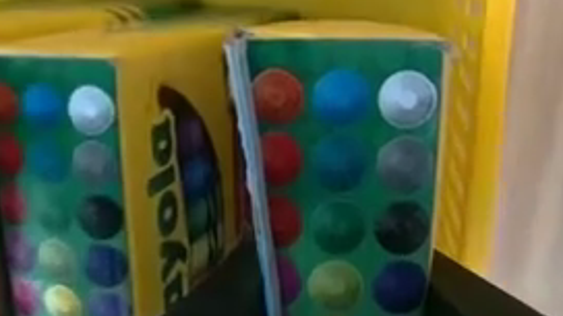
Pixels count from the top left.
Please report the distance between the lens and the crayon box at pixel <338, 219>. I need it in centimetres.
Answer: 8 cm
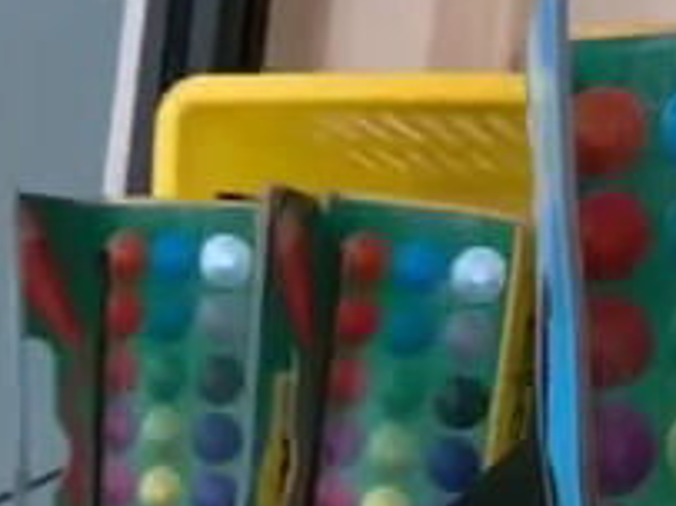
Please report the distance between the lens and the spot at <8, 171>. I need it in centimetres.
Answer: 140 cm
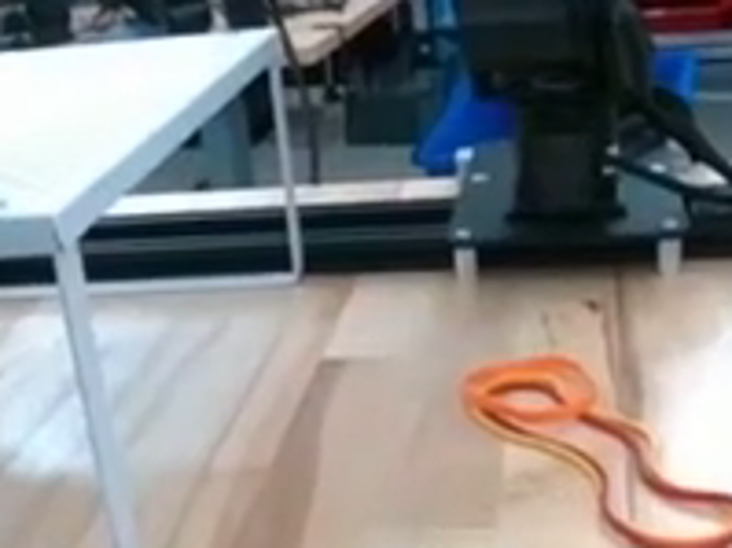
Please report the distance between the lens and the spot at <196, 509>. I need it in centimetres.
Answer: 45 cm
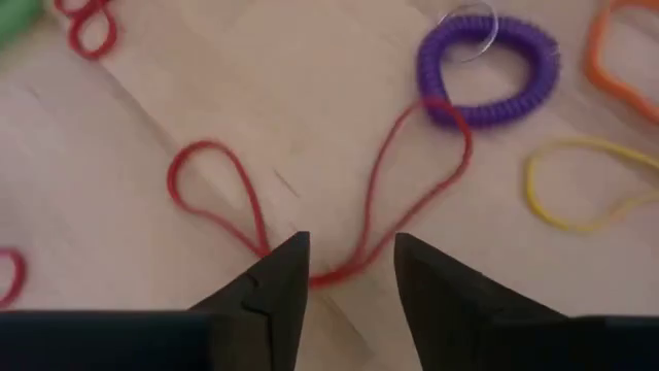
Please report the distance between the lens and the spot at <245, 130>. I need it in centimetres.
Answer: 14 cm
